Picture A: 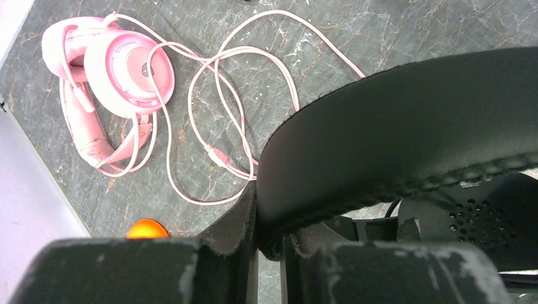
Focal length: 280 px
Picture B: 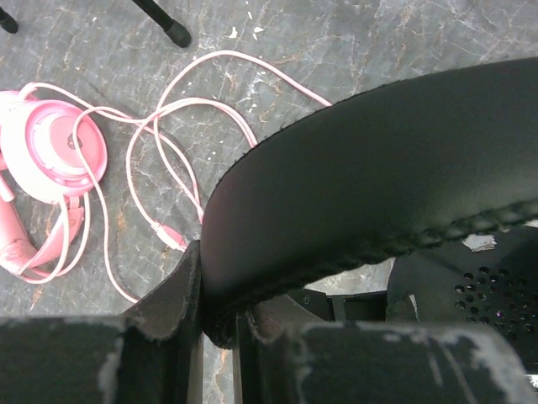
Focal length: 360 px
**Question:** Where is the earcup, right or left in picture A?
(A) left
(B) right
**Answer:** A

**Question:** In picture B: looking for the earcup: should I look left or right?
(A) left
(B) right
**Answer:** A

